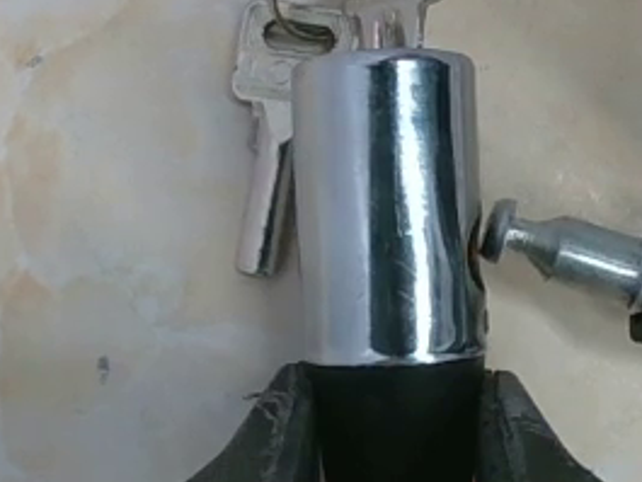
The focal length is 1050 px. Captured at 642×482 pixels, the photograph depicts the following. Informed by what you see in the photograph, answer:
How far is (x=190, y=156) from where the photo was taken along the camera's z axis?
0.158 meters

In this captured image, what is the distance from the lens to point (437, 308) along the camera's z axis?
0.426 ft

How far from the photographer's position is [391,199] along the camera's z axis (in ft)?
0.426

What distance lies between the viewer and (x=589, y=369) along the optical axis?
0.509 feet

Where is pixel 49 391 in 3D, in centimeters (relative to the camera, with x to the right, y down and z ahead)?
(-3.9, 2.2, 15.5)

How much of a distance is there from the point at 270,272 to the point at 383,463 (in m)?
0.037

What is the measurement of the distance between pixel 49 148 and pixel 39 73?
0.011 metres

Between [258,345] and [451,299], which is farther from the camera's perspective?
[258,345]

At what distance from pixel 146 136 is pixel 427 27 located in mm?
45

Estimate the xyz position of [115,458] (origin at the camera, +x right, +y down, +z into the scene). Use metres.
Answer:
(-0.030, 0.032, 0.154)

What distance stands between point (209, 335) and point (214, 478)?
54 millimetres

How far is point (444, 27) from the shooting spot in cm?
16.0

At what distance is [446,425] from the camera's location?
131 millimetres

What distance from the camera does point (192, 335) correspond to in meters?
0.156

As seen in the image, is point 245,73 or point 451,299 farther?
point 245,73

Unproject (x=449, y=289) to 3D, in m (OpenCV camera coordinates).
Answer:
(0.016, 0.006, 0.131)

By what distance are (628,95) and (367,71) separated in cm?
5.1

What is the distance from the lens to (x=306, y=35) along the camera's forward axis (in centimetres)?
15.6

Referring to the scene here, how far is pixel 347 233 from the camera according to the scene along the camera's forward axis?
0.431ft

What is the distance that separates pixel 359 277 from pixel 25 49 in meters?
0.065
